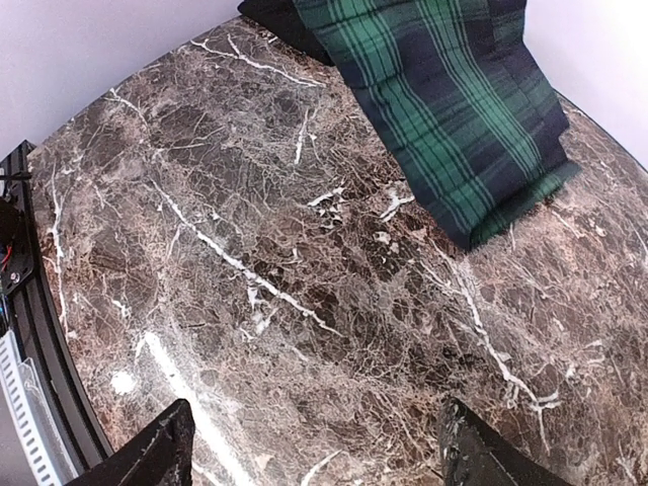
What's the move from fingertips to the tartan seen at <451, 88>, per gripper axis, in metres?
0.114 m to the right; 0.094 m up; 0.228 m forward
